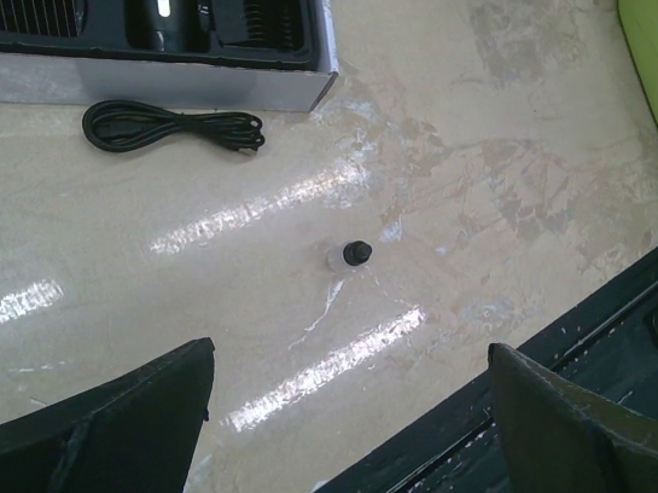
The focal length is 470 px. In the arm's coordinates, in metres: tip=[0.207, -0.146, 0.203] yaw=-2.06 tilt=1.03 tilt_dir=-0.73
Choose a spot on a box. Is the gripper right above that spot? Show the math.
Box: at (13, 77)
Going straight down, the gripper lands at: (253, 341)
Gap right in the image ≈ -0.141 m
Gap up in the image ≈ 0.144 m
Image right, in the arm's axes = (cos(yaw), sin(yaw)) = (cos(-2.06), sin(-2.06)) = (-0.470, -0.883)
Image up, in the arm's axes = (-sin(yaw), cos(yaw)) = (0.883, -0.470)
Move = gap right × image right + gap up × image up = -0.141 × (-0.470, -0.883) + 0.144 × (0.883, -0.470) = (0.193, 0.057) m
Target = tip + move = (0.207, -0.146) + (0.193, 0.057) = (0.400, -0.089) m
Length of the move = √(0.193² + 0.057²) = 0.201 m
Lined up (within 0.02 m)? 0.201 ≥ 0.02, so no
